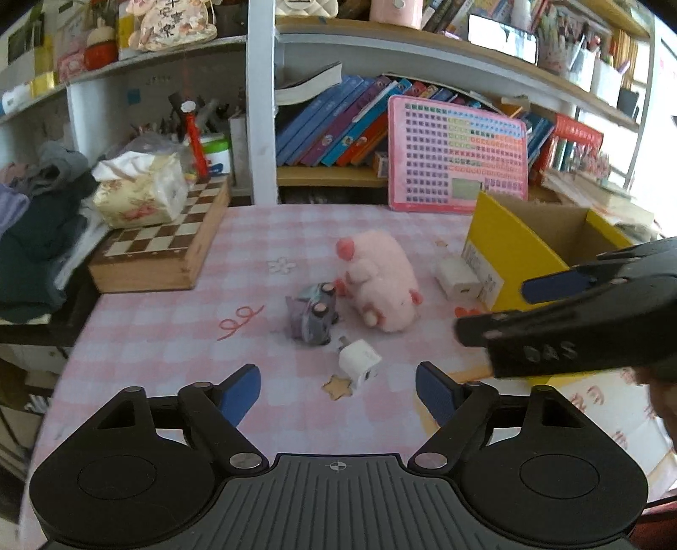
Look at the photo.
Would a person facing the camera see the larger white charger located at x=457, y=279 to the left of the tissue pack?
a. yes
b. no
a.

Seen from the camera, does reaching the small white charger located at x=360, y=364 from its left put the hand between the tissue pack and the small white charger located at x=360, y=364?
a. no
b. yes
b.

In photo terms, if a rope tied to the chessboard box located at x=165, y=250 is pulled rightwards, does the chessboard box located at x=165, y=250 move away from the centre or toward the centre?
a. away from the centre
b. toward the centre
b.

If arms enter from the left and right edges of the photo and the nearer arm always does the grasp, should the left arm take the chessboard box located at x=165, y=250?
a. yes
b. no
a.

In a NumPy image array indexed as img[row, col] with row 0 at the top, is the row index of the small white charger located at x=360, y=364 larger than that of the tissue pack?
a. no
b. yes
b.

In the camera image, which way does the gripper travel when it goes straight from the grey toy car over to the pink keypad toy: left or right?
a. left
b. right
b.

